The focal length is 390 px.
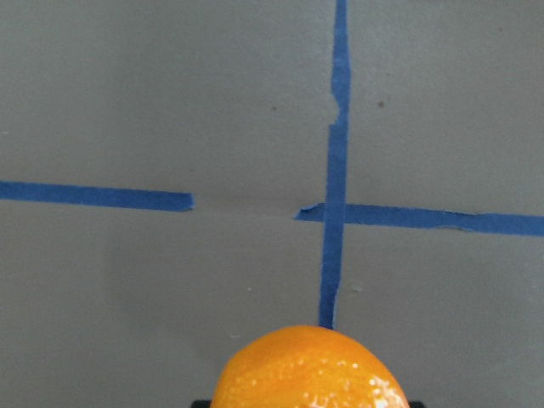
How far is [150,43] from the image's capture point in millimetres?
214

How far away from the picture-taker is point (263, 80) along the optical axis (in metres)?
0.209

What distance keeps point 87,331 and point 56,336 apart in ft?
0.054

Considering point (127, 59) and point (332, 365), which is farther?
point (127, 59)

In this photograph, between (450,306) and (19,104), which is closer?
(450,306)

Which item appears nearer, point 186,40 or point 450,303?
point 450,303

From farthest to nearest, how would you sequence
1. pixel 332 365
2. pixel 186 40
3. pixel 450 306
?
pixel 186 40, pixel 450 306, pixel 332 365

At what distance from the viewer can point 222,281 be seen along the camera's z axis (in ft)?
0.651

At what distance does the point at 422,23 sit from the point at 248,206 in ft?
0.437

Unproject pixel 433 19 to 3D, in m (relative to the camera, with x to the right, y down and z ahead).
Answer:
(0.085, -0.097, 0.208)

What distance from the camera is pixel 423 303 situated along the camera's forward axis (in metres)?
0.193

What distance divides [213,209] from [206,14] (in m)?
0.107

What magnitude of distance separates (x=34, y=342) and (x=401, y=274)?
0.189m

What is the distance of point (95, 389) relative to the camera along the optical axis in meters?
0.196

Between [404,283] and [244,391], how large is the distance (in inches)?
3.92

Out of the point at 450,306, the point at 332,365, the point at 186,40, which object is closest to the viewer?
the point at 332,365

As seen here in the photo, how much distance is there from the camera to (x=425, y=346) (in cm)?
19.0

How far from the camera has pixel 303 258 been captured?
198 mm

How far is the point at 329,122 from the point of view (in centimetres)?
20.4

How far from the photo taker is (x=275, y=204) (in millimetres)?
201

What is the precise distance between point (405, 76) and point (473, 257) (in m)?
0.098

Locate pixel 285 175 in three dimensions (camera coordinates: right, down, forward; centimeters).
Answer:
(0.6, -1.4, 20.3)

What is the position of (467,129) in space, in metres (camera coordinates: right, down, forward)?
(0.100, -0.037, 0.201)
